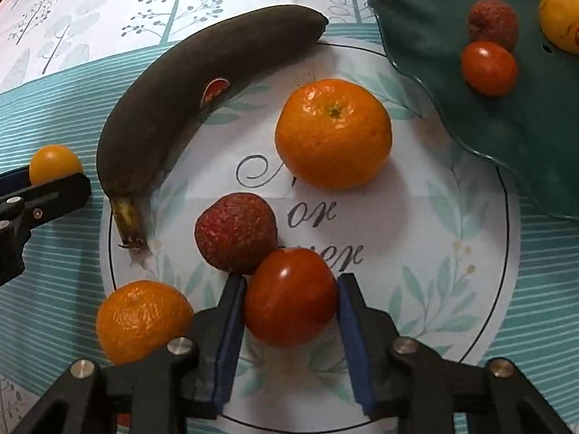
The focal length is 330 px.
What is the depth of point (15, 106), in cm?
20.3
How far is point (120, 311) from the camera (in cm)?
10.3
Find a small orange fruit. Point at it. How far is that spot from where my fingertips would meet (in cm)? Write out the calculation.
Where the fingertips would meet: pixel (293, 287), depth ~ 12.9 cm
Small orange fruit: pixel (332, 138), depth ~ 11.5 cm
Forward = object depth - fingertip depth = 11.5 - 12.9 = -1.4 cm
Right of the fingertips ~ 1.4 cm
Down from the fingertips ~ -5.7 cm
Total distance = sqrt(forward**2 + right**2 + down**2) = sqrt((-1.4)**2 + 1.4**2 + (-5.7)**2) = 6.0 cm
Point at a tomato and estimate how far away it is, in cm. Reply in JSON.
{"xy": [290, 301], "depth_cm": 10.1}
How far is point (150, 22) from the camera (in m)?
0.21
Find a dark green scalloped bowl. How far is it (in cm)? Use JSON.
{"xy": [549, 130], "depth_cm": 13.3}
